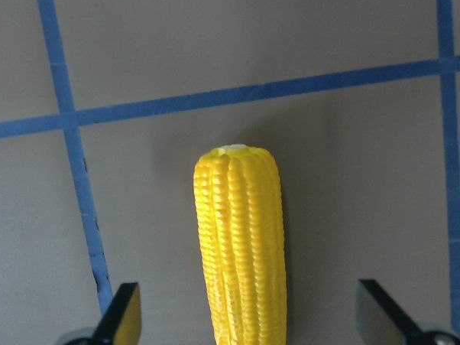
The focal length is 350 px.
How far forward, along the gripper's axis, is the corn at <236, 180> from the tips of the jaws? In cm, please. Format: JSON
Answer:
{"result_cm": 3.4}
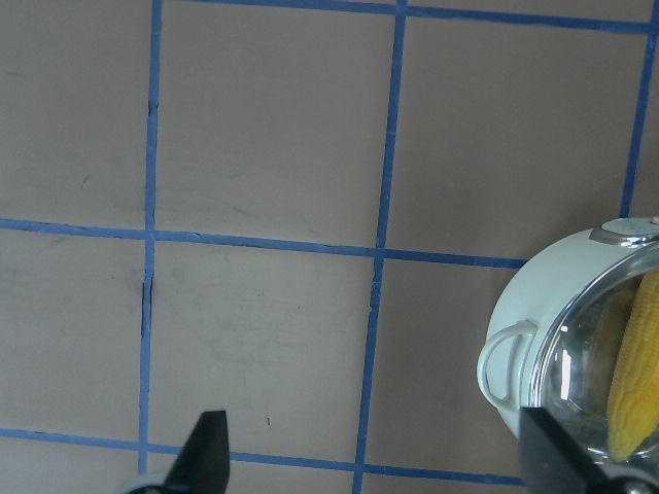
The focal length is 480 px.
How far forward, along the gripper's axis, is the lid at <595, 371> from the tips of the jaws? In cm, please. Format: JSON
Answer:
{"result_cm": 29.6}
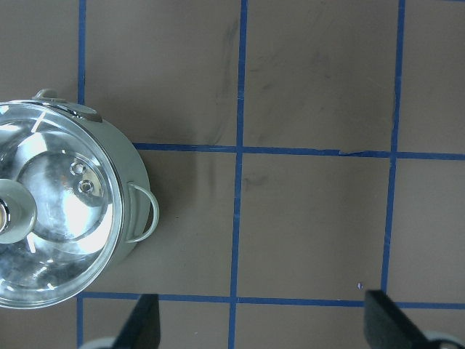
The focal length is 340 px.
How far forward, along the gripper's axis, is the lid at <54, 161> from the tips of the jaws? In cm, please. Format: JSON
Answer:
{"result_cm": 31.0}
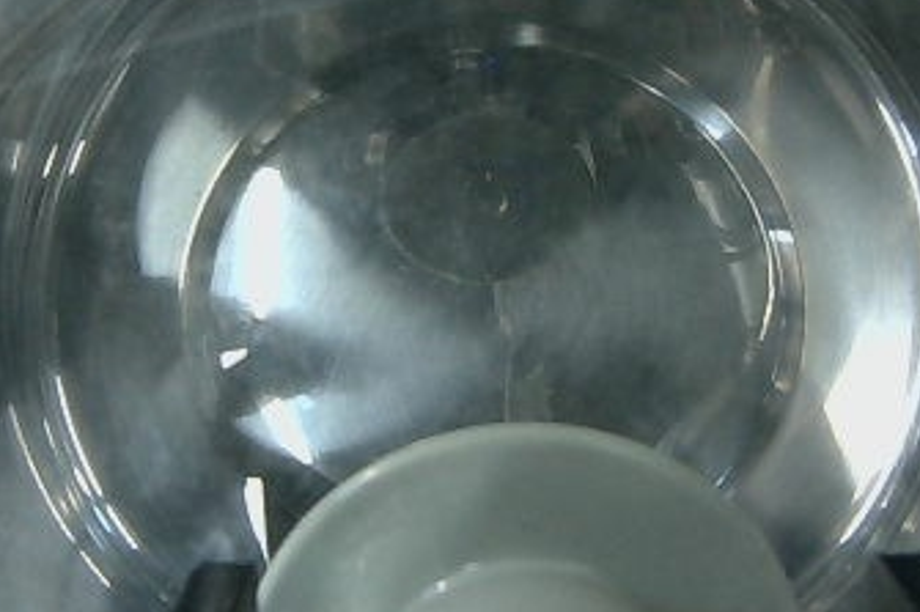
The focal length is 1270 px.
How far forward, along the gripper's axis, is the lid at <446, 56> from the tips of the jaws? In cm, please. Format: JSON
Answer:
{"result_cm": 9.8}
